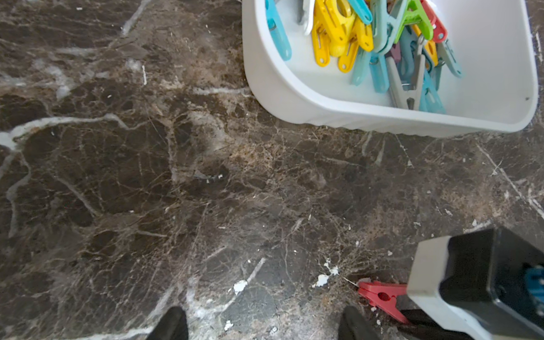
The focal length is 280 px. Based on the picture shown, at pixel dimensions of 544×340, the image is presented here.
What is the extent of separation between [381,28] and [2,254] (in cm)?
28.7

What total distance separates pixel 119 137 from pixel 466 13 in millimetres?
328

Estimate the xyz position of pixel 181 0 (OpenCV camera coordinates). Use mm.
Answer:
(-65, -114, 195)

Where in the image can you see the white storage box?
(341, 114)

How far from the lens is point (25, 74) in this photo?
0.505ft

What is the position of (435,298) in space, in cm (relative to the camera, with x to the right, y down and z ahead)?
(7.1, 5.3, 12.6)

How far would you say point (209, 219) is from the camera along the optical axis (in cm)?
18.4

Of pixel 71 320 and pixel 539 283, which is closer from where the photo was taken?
pixel 539 283

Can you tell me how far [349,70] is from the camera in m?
0.241

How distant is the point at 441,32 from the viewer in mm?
265

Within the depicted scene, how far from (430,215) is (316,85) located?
0.503ft

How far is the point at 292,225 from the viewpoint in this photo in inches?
8.14

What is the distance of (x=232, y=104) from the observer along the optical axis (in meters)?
0.201

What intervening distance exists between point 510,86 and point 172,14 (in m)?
0.282

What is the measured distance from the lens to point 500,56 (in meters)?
0.255

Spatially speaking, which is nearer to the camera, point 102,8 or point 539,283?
point 539,283

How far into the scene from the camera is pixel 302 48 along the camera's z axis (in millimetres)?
227

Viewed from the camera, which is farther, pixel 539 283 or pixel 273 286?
pixel 273 286
